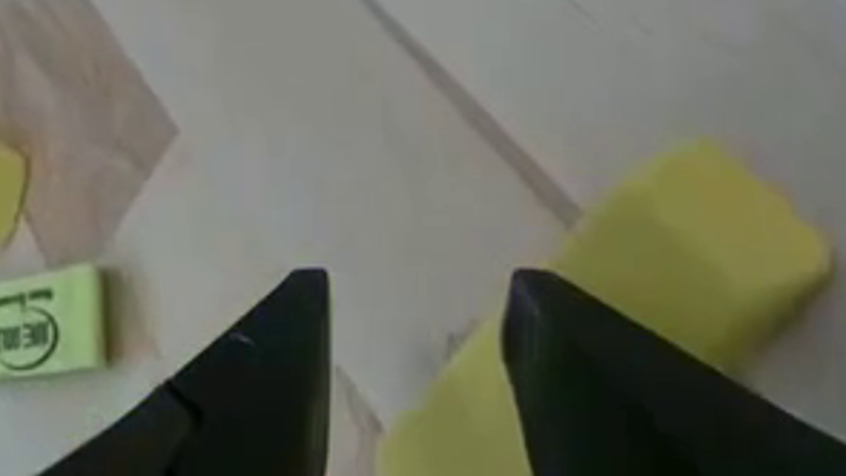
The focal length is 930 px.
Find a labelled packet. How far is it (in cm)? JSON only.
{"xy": [38, 322], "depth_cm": 18.1}
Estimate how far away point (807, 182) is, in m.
0.101
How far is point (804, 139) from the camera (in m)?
0.102
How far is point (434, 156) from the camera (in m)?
0.133
